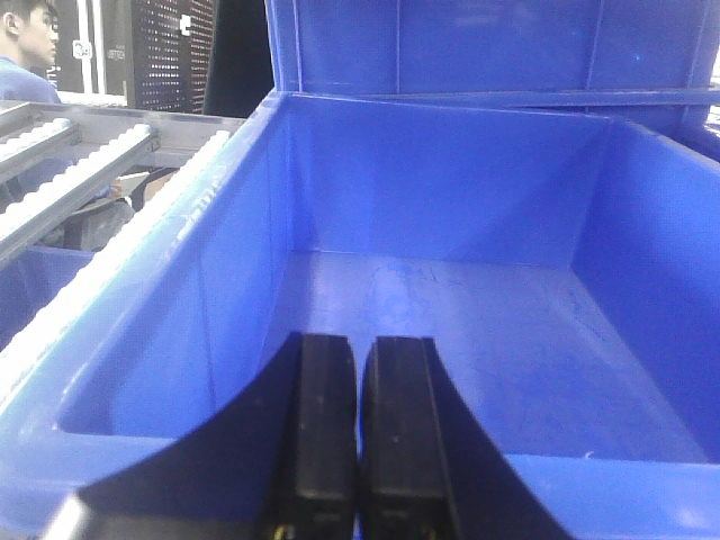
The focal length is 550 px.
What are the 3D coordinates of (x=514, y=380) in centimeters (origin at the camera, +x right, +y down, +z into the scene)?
(13.1, 10.6, 43.6)

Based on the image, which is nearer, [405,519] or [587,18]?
[405,519]

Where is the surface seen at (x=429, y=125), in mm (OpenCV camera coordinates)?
(83, -120, 557)

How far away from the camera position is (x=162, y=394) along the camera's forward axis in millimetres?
219

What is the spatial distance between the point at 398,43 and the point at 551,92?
0.162 metres

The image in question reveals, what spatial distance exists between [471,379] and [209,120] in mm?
770

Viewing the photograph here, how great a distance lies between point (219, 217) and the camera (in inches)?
11.93

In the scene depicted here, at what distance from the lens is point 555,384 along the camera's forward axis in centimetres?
43.6

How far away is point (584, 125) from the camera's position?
1.808 feet

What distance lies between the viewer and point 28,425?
0.135 metres

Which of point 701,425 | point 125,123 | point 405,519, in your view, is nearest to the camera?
point 405,519

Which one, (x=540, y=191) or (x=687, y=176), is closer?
(x=687, y=176)

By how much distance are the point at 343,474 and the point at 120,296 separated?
0.144 m

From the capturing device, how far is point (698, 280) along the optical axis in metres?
0.395

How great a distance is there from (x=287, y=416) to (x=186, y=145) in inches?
40.25

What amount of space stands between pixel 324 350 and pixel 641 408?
0.390 metres

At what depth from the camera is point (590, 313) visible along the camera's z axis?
527 mm

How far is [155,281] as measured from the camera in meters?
0.211

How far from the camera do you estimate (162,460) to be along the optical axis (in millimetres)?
71

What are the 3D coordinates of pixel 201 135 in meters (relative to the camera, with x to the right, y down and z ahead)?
(-0.269, -0.204, 1.036)

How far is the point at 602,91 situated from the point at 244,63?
0.686 meters

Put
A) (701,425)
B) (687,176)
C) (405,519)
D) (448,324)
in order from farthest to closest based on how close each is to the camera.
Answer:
(448,324)
(687,176)
(701,425)
(405,519)
